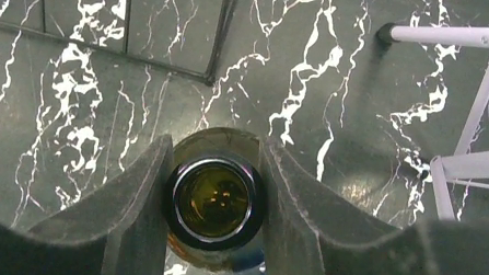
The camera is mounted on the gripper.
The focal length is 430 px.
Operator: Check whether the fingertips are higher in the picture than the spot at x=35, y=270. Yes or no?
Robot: yes
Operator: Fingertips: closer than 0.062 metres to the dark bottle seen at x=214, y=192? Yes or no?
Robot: yes
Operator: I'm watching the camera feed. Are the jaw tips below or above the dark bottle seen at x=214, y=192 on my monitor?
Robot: above
